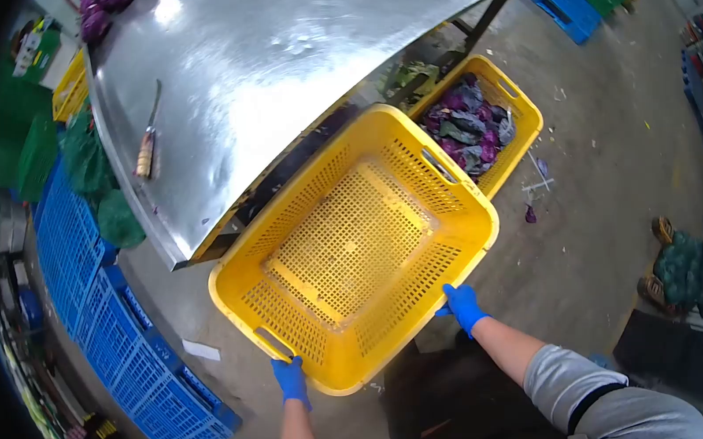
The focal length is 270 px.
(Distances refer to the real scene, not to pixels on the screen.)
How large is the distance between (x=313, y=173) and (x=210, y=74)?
31.7cm

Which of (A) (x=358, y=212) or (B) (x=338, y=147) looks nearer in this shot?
(B) (x=338, y=147)

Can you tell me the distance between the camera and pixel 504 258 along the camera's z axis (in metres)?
1.305

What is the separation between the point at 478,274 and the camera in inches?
51.44

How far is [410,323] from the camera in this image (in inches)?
23.67

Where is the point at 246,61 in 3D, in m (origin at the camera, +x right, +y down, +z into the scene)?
(-0.201, -0.282, 0.410)

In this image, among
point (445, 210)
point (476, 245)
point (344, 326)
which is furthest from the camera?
point (344, 326)

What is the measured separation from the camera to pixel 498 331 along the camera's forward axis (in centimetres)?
38.1

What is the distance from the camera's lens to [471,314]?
1.549 ft

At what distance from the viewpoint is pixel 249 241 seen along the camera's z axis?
1.898 ft

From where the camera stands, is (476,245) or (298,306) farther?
(298,306)

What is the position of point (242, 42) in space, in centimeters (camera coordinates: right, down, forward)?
(-22.5, -33.7, 41.4)

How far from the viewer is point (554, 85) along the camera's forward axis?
4.514ft

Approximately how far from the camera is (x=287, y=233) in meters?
0.841

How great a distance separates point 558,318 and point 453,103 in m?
1.556

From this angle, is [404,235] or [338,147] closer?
[338,147]

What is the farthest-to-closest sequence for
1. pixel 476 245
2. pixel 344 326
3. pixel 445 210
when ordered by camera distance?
1. pixel 344 326
2. pixel 445 210
3. pixel 476 245

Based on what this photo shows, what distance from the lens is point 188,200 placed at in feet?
1.318

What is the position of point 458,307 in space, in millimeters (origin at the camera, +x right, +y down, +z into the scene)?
(212, 182, 503)

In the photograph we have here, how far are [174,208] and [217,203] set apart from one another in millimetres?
91

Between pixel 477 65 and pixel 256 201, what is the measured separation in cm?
108.5

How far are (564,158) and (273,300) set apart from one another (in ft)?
6.207

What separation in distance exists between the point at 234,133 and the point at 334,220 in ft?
1.633
